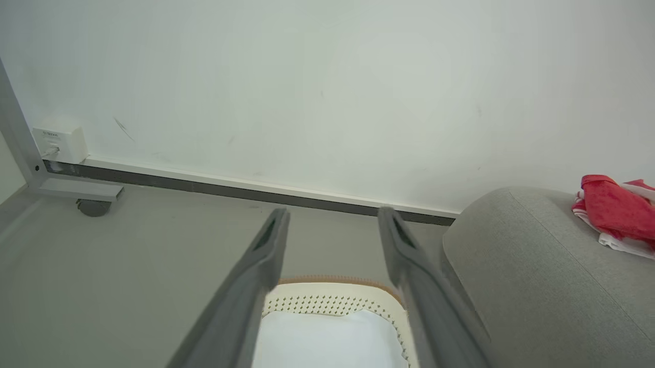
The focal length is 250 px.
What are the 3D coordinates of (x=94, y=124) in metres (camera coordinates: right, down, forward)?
(-0.592, -0.175, 0.612)

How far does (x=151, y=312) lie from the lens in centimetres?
47.8

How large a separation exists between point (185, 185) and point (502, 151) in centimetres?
98.3

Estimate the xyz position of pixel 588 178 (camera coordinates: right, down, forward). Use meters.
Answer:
(0.510, -0.031, 0.467)

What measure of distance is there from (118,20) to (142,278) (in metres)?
0.54

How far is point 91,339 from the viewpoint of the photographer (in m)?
0.42

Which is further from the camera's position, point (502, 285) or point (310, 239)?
point (310, 239)

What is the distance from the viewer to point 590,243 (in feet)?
1.40

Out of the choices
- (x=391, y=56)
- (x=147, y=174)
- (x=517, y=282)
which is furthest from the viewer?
(x=147, y=174)

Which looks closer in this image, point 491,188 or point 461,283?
point 461,283

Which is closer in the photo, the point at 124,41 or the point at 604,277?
the point at 604,277

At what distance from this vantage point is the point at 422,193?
2.812 ft

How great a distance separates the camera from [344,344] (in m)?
0.47

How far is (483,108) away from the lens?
68.5cm

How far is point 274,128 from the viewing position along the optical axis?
667mm

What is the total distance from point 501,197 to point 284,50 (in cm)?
59.7

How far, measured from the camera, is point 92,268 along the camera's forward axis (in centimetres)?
51.1

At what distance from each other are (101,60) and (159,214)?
38.0cm

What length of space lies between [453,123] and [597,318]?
530 mm

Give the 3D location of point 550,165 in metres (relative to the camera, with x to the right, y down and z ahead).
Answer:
(0.763, -0.098, 0.832)

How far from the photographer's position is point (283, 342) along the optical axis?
0.45m

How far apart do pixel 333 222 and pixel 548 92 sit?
2.360ft

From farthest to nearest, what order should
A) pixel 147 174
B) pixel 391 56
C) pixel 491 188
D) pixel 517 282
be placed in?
pixel 491 188 → pixel 147 174 → pixel 391 56 → pixel 517 282
